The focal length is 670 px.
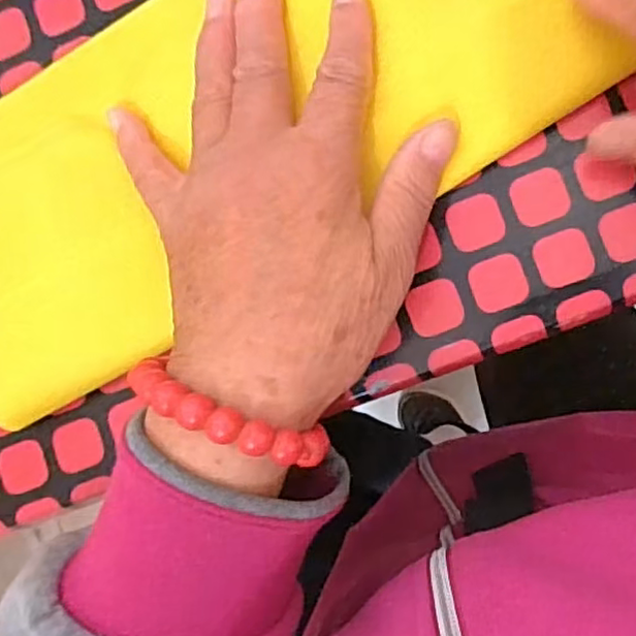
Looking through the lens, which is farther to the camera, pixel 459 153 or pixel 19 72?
pixel 19 72

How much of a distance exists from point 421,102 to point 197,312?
11.1cm

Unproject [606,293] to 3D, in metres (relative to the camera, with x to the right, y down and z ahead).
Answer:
(0.108, -0.009, 0.229)

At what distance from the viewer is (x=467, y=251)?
24.8 cm

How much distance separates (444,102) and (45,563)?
216mm

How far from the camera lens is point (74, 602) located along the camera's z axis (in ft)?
0.778

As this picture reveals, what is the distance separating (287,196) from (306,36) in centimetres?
8.0

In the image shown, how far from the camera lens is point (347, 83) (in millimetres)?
241

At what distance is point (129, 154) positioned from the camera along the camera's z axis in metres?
0.284

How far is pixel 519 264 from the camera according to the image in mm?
240

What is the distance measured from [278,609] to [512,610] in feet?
0.293

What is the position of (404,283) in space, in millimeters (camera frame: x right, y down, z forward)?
(33, -12, 233)

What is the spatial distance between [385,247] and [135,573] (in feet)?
0.437

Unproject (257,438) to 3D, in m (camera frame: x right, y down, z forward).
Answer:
(-0.015, 0.036, 0.210)

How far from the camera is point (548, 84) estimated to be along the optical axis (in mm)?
231

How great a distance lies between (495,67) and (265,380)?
138 mm

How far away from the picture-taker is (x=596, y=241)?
0.231 metres

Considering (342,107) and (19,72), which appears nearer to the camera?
(342,107)

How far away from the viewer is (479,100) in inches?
9.48

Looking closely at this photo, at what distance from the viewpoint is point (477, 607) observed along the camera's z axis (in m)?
0.211
